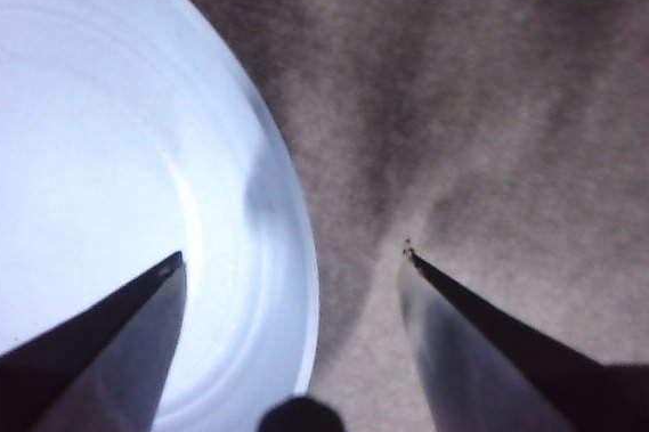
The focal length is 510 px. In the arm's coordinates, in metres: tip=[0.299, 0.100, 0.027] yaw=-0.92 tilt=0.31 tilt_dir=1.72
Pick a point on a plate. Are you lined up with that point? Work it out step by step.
Plate: pixel (99, 139)
Going straight down, the gripper lands at: (295, 261)
Offset right in the picture ≈ -0.066 m
Offset up in the picture ≈ 0.027 m
Picture right, in the arm's axes = (cos(yaw), sin(yaw)) = (cos(-0.92), sin(-0.92)) = (0.606, -0.796)
Picture up, in the arm's axes = (-sin(yaw), cos(yaw)) = (0.796, 0.606)
Move = offset right × picture right + offset up × picture up = -0.066 × (0.606, -0.796) + 0.027 × (0.796, 0.606) = (-0.019, 0.069) m
New position = tip + move = (0.299, 0.100) + (-0.019, 0.069) = (0.280, 0.169) m
Length of the move = √((-0.019)² + 0.069²) = 0.072 m
Lined up (within 0.02 m)? 0.072 ≥ 0.02, so no
